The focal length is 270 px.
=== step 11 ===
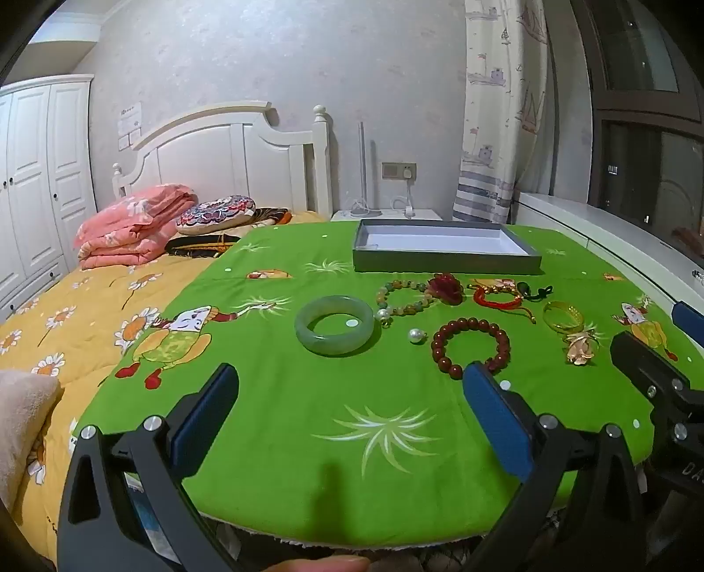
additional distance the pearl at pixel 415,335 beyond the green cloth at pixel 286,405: 5.3 centimetres
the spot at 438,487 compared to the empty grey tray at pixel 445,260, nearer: the spot at 438,487
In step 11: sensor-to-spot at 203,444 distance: 7.3 centimetres
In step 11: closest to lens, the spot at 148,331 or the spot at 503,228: the spot at 148,331
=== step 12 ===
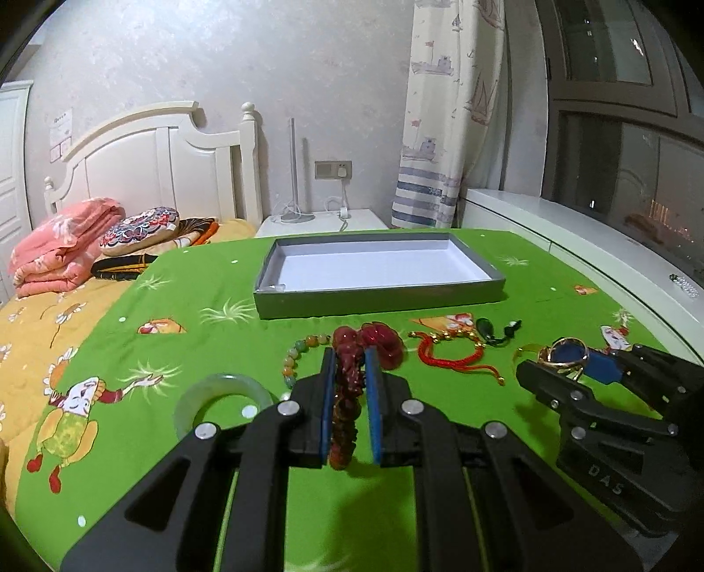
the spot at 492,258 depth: 42.5 centimetres
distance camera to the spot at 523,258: 43.3 centimetres
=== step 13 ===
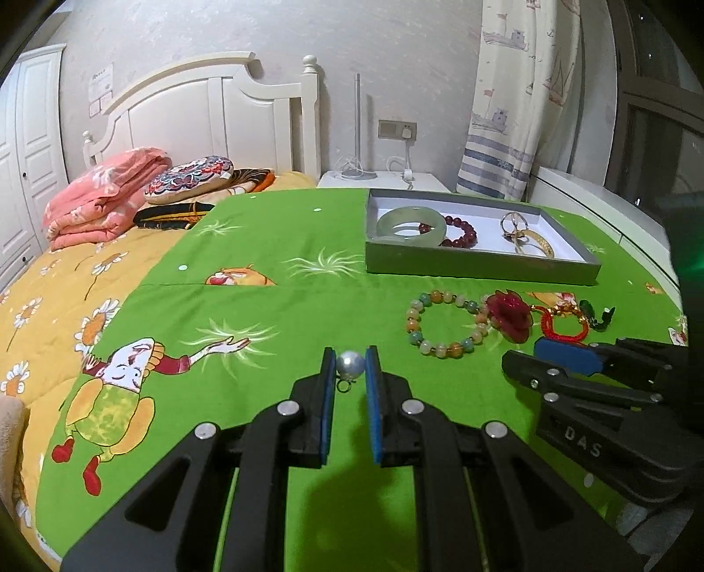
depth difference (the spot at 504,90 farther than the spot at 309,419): 57.7 centimetres
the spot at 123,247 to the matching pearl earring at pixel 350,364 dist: 97.5 centimetres
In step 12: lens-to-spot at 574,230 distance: 42.7 centimetres
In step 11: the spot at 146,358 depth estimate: 22.6 centimetres
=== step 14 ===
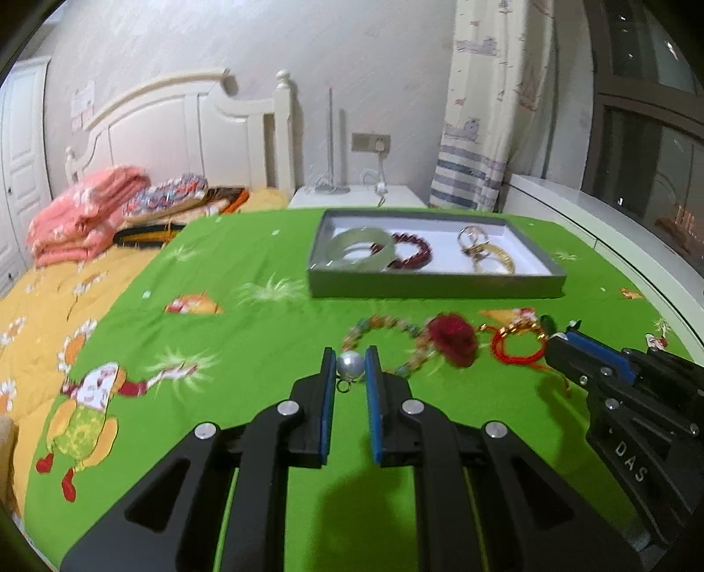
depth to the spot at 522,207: 65.3 centimetres
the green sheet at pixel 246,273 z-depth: 29.3 centimetres
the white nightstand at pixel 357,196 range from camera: 103.2 centimetres
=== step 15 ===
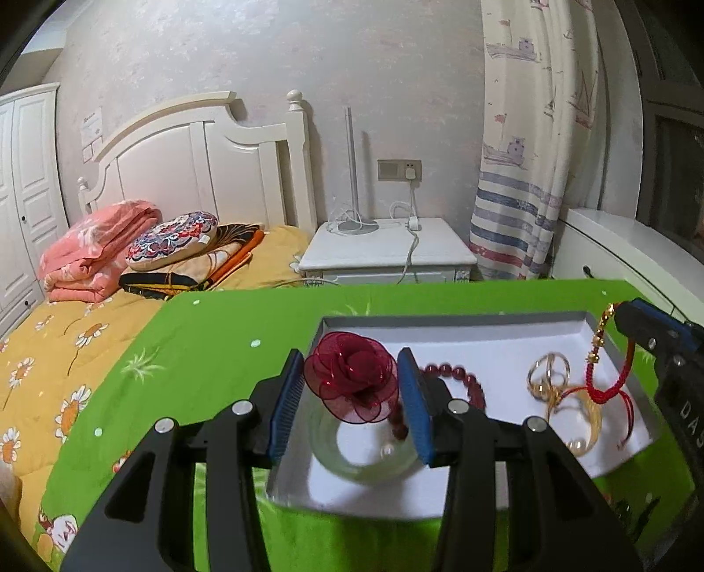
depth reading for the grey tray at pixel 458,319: 23.6 centimetres
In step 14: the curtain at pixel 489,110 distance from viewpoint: 71.8 centimetres
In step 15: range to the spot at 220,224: 110.6 centimetres
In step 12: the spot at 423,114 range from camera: 84.1 centimetres
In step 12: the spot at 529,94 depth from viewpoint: 64.1 centimetres
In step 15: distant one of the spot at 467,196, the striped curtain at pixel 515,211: the spot at 467,196
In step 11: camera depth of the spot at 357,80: 105.4 centimetres
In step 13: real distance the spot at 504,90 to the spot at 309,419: 109.5 centimetres
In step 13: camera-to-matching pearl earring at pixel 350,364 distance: 12.3 centimetres
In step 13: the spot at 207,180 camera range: 77.6 centimetres
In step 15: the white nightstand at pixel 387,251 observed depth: 79.9 centimetres
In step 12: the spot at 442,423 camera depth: 6.5 centimetres
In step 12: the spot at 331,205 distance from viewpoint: 127.6 centimetres
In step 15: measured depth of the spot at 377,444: 16.2 centimetres
